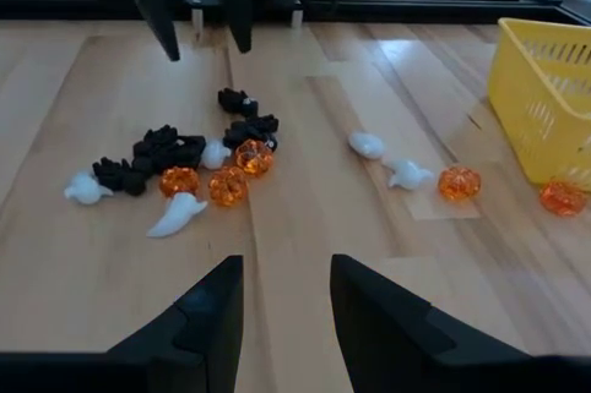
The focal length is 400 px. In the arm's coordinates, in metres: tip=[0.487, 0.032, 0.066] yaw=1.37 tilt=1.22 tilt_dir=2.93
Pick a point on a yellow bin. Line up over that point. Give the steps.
Yellow bin: at (564, 66)
Where the gripper would land: (266, 385)
Offset right in the image ≈ 0.246 m
Offset up in the image ≈ 0.246 m
Image right, in the arm's axes = (cos(yaw), sin(yaw)) = (cos(1.37), sin(1.37)) = (0.199, 0.980)
Image up, in the arm's axes = (-sin(yaw), cos(yaw)) = (-0.980, 0.199)
Move = offset right · image right + offset up · image up = 0.246 · (0.199, 0.980) + 0.246 · (-0.980, 0.199) = (-0.192, 0.290) m
Goal = tip + move = (0.487, 0.032) + (-0.192, 0.290) = (0.295, 0.322) m
Length of the move = √((-0.192)² + 0.290²) = 0.348 m
Lined up to begin with (within 0.02 m)? 0.348 ≥ 0.02, so no
